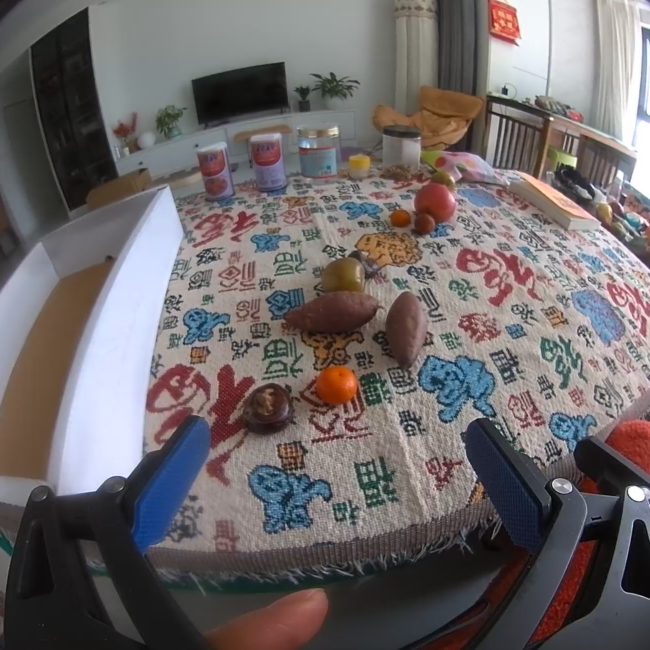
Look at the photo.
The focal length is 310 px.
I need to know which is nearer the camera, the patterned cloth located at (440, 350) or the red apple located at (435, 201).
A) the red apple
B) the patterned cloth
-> B
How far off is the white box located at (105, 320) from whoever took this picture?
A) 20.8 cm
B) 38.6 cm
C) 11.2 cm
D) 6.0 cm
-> A
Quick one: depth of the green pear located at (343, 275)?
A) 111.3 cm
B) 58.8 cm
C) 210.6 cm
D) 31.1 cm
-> D
